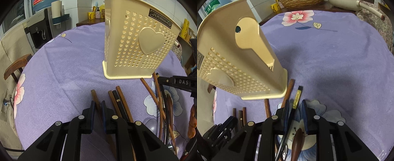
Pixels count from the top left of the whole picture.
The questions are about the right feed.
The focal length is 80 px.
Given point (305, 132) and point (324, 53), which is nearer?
point (305, 132)

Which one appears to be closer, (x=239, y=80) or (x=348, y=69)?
(x=239, y=80)

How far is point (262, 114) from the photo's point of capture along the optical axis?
13.9 centimetres

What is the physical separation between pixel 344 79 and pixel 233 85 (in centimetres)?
18.1

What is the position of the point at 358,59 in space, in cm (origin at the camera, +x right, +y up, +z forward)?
(13.2, 4.3, 12.4)

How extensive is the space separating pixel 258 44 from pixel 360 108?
181 mm

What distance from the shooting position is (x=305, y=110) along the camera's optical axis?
3.61 inches

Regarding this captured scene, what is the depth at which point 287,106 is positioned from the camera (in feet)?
0.328

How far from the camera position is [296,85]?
14.6 cm

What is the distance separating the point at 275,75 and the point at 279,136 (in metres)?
0.104

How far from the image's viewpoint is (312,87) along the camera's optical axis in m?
0.134

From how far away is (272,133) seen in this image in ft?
0.173

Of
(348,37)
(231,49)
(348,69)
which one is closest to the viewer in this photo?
(231,49)

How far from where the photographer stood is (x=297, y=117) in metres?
0.120

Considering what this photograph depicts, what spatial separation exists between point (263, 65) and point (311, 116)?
0.078 meters

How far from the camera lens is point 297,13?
0.282 meters

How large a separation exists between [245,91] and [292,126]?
0.103 metres

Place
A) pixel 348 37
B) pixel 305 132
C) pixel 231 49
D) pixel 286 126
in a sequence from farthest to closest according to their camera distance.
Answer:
pixel 348 37 > pixel 305 132 > pixel 286 126 > pixel 231 49

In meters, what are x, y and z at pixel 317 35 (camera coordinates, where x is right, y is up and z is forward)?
(0.062, 0.127, 0.195)

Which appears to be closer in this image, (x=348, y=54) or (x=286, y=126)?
(x=286, y=126)

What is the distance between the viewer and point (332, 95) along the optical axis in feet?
0.386

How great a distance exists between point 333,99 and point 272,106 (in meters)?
0.110

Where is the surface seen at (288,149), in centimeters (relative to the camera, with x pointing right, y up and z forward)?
(-1.1, -11.4, 9.6)
